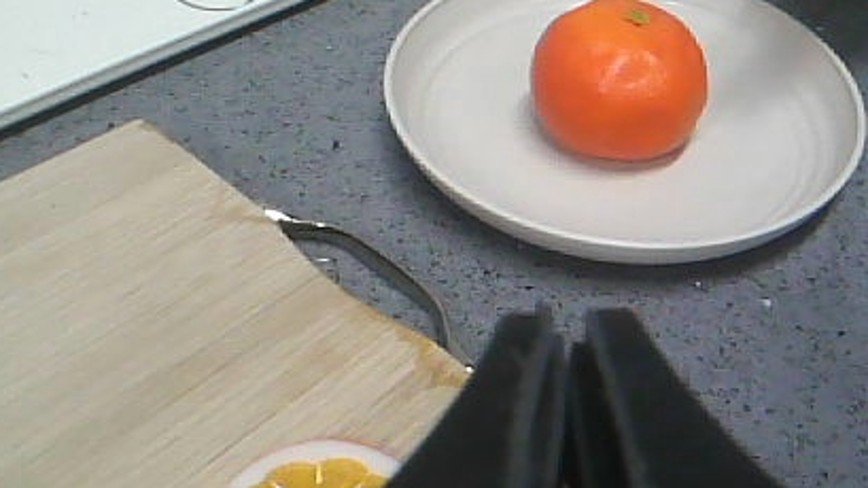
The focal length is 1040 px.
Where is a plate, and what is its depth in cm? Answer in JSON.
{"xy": [779, 141], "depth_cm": 44.8}
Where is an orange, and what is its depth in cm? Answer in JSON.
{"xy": [618, 66], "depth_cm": 40.6}
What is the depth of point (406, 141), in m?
0.400
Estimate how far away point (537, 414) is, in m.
0.097
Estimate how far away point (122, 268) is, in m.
0.346
